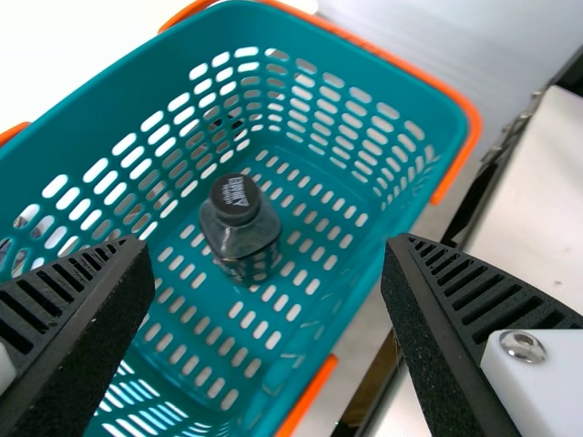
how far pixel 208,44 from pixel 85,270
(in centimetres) 30.1
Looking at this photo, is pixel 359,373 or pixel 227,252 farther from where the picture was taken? pixel 359,373
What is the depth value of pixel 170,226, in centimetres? 42.7
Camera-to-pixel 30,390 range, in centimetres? 6.2
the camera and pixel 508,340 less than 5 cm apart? no
